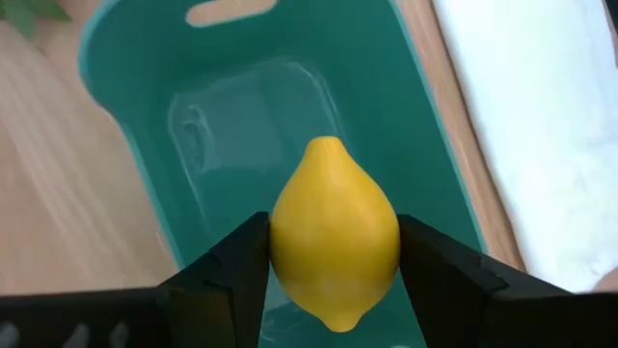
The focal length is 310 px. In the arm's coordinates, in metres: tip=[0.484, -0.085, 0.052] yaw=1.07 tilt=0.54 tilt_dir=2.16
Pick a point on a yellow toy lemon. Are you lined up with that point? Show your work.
Yellow toy lemon: pixel (334, 230)
Going straight down, the gripper lands at: (340, 231)
Error right in the image ≈ -0.009 m
Error up in the image ≈ 0.001 m
Image right, in the arm's axes = (cos(yaw), sin(yaw)) = (cos(1.07), sin(1.07)) = (0.480, 0.877)
Image up, in the arm's axes = (-sin(yaw), cos(yaw)) = (-0.877, 0.480)
Move = error right · image right + error up · image up = -0.009 · (0.480, 0.877) + 0.001 · (-0.877, 0.480) = (-0.005, -0.007) m
New position = tip + move = (0.484, -0.085) + (-0.005, -0.007) = (0.479, -0.092) m
Length of the move = √((-0.005)² + (-0.007)²) = 0.009 m
Lined up (within 0.02 m)? 0.009 < 0.02, so yes
